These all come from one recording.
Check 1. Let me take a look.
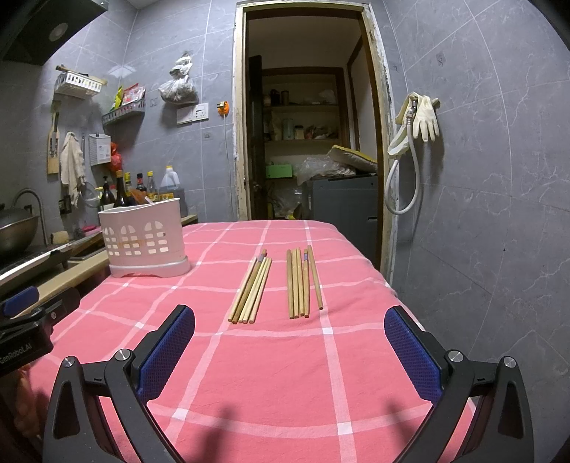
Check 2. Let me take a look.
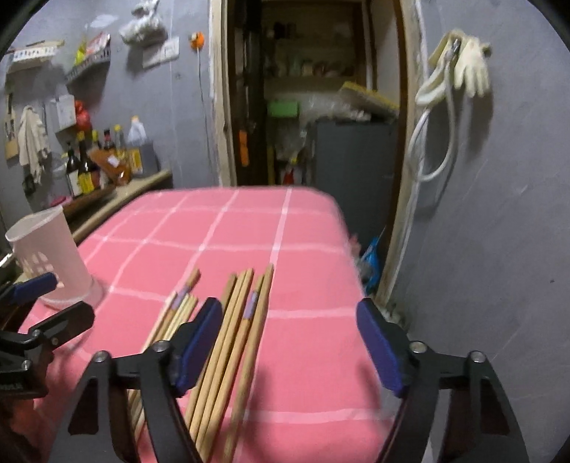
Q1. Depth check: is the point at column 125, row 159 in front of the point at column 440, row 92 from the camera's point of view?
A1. nope

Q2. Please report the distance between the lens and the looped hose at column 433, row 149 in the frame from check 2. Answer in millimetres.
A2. 665

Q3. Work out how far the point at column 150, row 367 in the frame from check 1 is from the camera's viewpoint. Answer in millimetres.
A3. 60

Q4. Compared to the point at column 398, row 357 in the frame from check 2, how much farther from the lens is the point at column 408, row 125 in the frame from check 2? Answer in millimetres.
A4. 632

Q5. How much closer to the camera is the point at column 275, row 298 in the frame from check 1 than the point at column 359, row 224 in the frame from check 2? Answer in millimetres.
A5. 995

